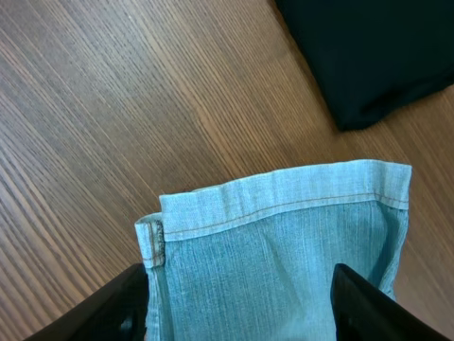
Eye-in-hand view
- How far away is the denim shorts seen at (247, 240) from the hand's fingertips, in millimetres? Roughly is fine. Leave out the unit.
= 129
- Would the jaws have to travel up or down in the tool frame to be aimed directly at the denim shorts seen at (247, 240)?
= down
